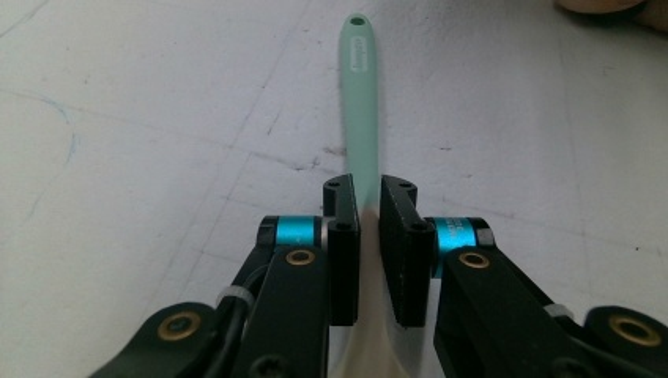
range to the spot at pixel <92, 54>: 15.2 centimeters
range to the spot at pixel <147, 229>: 11.1 centimeters
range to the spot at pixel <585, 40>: 17.3 centimeters
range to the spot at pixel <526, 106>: 14.7 centimeters
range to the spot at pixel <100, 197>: 11.5 centimeters
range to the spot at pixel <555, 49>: 16.8 centimeters
